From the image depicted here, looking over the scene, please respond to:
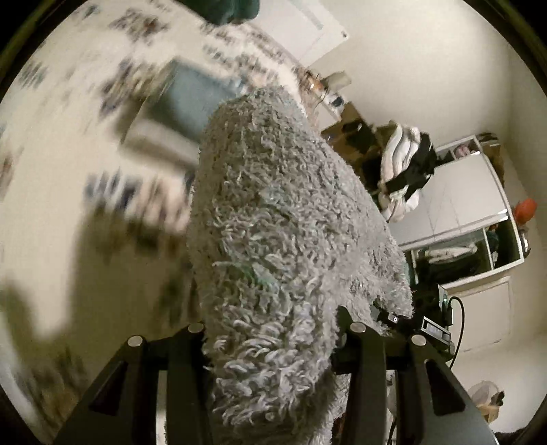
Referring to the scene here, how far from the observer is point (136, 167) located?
0.764 ft

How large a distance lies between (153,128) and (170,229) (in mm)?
144

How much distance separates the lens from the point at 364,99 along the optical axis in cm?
172.7

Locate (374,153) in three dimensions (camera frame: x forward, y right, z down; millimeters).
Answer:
(1816, 939, -776)

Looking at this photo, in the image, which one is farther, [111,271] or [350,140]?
[350,140]

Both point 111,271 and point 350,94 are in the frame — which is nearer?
point 111,271

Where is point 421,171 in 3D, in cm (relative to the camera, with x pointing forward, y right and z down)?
(154.4, 128.6, -56.1)

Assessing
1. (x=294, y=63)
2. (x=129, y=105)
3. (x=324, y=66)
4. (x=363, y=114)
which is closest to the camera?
(x=129, y=105)

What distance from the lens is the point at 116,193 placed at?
20.8cm

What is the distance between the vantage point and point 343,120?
167.0 centimetres

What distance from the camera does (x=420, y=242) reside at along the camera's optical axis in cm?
230.0

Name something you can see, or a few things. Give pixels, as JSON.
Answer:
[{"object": "white wardrobe", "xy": [475, 191]}, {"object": "pale patterned bed", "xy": [62, 143]}, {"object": "towel", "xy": [274, 212]}]

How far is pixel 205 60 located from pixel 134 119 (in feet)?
1.160

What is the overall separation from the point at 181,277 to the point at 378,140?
2.070 m

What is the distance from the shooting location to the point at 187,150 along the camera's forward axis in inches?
11.12

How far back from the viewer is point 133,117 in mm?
235

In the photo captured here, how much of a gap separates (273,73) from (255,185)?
0.896 m

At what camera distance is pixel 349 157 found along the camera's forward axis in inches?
77.00
